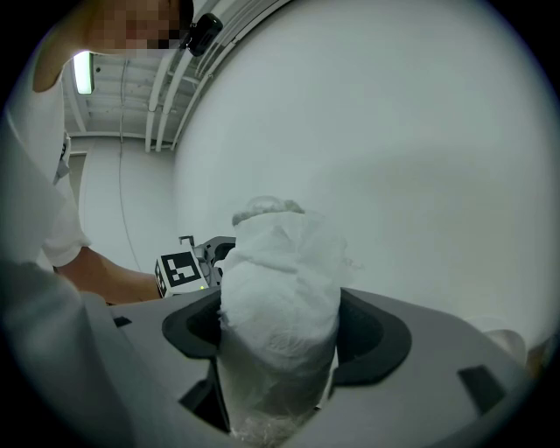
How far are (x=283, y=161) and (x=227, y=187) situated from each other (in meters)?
0.334

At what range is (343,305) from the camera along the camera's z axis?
0.065m

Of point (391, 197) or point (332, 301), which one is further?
point (391, 197)

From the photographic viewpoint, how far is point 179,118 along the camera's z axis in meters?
1.390

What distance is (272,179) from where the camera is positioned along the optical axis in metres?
0.396

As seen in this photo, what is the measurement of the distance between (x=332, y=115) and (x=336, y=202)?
0.716 feet

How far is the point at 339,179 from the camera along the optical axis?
27.1 centimetres

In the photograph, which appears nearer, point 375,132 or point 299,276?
point 299,276

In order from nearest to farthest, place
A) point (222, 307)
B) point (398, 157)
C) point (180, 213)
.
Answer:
point (222, 307) < point (398, 157) < point (180, 213)

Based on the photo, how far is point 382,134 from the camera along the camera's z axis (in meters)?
0.198

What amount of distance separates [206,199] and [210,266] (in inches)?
26.67

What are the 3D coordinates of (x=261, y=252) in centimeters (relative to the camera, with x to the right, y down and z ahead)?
(-1.0, 1.6, 6.7)

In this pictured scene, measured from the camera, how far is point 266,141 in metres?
0.401

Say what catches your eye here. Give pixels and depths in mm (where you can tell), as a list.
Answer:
- lit tube lamp (84, 73)
- new roll (280, 271): 64 mm

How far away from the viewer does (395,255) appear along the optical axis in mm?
205

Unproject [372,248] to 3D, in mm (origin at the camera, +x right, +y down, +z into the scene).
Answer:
(185, 55, 236)

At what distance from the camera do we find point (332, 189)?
28.4 cm

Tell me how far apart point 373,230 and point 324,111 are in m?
0.308
